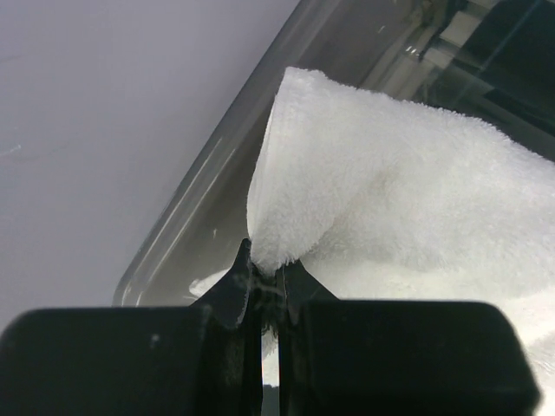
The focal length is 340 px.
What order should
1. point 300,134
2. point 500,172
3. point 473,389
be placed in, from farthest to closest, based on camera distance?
point 500,172 > point 300,134 > point 473,389

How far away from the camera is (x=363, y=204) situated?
0.163 m

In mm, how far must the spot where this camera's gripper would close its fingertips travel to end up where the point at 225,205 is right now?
73

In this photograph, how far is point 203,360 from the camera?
0.116 feet

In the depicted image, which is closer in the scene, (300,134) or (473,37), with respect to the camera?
(300,134)

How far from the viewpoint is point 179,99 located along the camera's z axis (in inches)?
6.99

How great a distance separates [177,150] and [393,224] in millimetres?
125

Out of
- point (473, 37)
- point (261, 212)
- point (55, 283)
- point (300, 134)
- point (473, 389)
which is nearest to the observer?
point (473, 389)

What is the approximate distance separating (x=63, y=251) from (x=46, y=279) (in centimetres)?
1.9

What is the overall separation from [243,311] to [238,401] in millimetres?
18

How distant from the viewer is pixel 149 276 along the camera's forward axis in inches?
8.56

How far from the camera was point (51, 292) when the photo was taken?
0.635 feet

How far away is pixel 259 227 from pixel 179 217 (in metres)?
0.099

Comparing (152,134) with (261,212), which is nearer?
(261,212)

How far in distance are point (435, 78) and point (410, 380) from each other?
24.0 centimetres

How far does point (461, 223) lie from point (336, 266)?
2.66 inches

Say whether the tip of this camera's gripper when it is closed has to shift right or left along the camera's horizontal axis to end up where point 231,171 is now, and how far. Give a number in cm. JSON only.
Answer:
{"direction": "left", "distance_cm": 2.5}

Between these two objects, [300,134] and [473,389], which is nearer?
[473,389]

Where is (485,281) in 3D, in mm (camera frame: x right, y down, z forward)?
(104, 36, 170)

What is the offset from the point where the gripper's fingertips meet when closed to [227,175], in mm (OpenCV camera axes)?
(-27, -39, 53)

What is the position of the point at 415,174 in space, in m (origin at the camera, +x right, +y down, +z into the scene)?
(0.068, -0.018, 0.169)

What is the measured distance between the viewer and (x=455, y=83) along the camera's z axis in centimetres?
22.1

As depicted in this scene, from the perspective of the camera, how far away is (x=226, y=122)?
0.198m

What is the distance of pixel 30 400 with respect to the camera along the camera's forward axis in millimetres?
29

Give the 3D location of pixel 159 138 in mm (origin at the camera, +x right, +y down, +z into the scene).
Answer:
(-64, -39, 183)

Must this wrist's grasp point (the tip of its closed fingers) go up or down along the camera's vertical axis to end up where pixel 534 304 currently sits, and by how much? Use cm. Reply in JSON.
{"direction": "down", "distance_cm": 3.0}

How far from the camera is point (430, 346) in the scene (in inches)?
1.25
